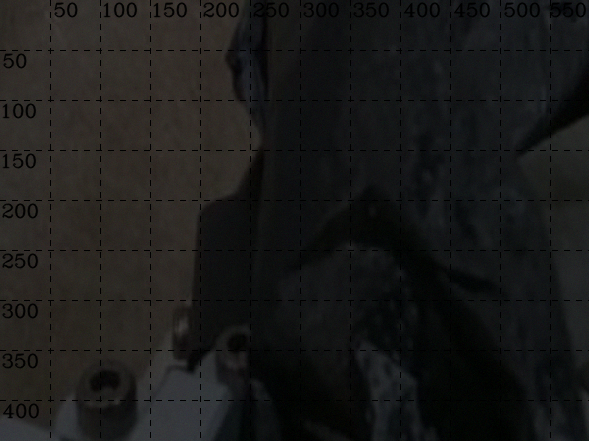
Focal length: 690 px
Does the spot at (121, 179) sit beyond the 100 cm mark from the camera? no
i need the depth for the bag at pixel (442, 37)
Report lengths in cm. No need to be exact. 10 cm
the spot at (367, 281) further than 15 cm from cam no
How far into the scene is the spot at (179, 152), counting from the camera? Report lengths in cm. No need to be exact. 52 cm
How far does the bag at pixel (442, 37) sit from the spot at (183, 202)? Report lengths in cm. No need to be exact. 42 cm
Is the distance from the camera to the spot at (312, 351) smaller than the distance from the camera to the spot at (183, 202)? yes
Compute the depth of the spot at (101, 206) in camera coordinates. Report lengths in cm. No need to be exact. 48 cm
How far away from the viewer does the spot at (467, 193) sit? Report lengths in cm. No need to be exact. 9 cm
